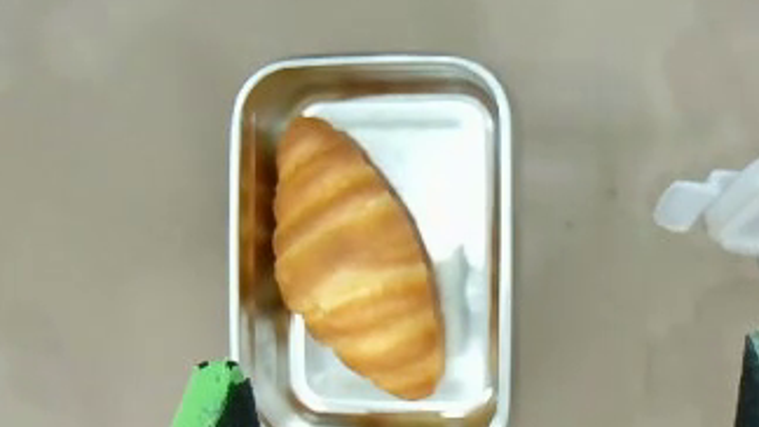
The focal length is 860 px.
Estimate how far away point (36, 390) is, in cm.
44.7
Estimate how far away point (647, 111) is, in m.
0.42
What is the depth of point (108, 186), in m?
0.44
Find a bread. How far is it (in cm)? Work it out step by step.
Location: (354, 273)
Opposite edges: (299, 118), (396, 394)
Apparent size = √((396 - 299)² + (394 - 118)²) = 293 px
Real size ≈ 14.1 cm
Depth = focal length × real size / apparent size = 860 × 14.1 / 293 = 41.4 cm
